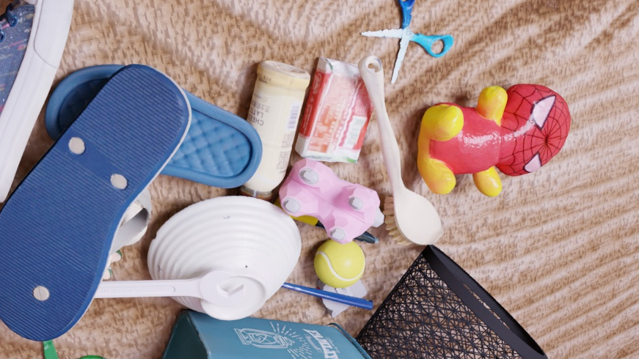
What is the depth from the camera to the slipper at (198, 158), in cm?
66.6
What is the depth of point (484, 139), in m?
0.815
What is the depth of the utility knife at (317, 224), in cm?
85.2
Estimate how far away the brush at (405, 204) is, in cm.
80.0
